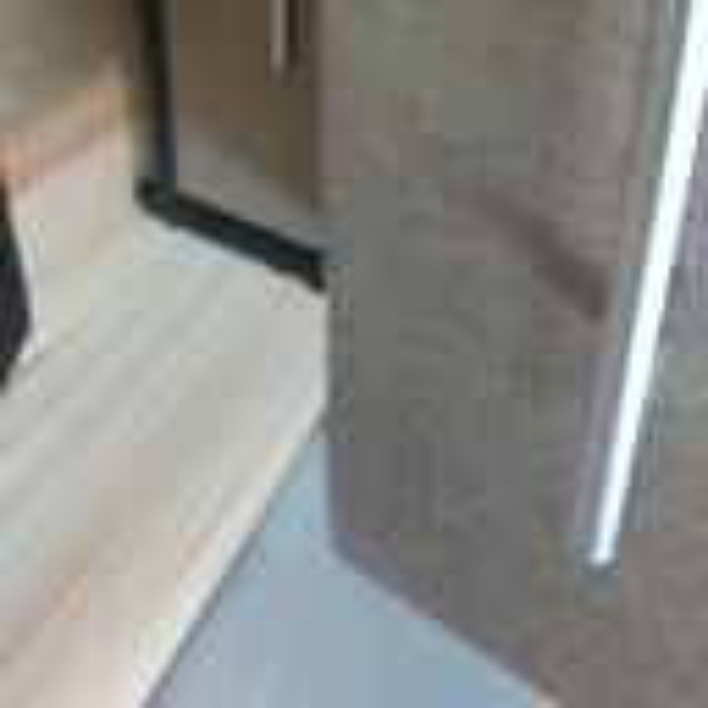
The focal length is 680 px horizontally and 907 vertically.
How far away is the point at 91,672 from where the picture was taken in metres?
0.528

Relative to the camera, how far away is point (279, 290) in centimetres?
68.1

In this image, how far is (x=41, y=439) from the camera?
0.438 metres

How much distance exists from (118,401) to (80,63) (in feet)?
0.590

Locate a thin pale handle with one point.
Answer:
(638,306)

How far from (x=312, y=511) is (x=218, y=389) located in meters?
0.186

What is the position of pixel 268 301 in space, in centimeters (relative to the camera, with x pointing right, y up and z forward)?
(-8.5, 3.7, 66.5)

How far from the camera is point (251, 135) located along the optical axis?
40.1 cm

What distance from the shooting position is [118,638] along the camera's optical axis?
552 mm

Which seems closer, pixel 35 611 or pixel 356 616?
pixel 35 611

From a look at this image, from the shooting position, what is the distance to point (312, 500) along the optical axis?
754mm

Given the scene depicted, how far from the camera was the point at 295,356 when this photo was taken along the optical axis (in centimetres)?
74.5

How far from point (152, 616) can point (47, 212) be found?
0.965 feet

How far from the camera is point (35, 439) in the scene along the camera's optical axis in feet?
1.424

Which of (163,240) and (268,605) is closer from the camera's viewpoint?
(163,240)

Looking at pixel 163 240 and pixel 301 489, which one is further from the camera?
pixel 301 489

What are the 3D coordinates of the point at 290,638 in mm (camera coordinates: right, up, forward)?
(-63, -211, 673)

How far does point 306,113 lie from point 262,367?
1.088ft
